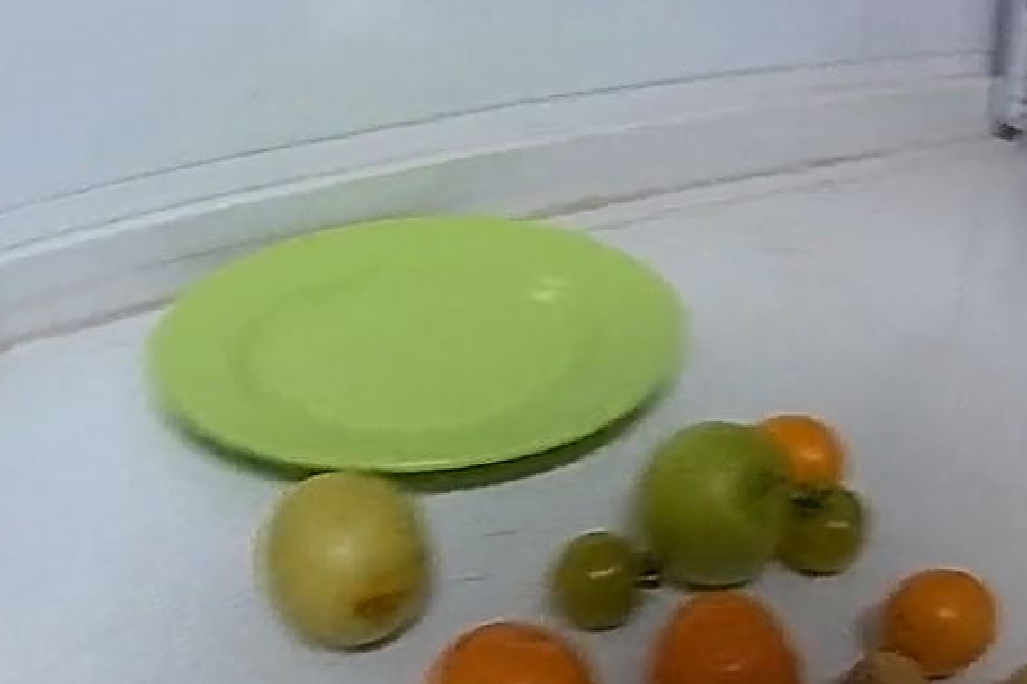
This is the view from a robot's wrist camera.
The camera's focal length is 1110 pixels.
Prompt: Between the green apple at (714, 504) and the image centre, which has the larger pixel x-coordinate, the object or the centre?
Response: The object.

Prompt: Does moving the yellow-green apple at (349, 558) to the image centre require increasing its x-coordinate?
Response: Yes.

Prompt: Suppose the green apple at (714, 504) and the yellow-green apple at (349, 558) trade spots. Would the green apple at (714, 504) then be the one farther right in the image?
Response: No.

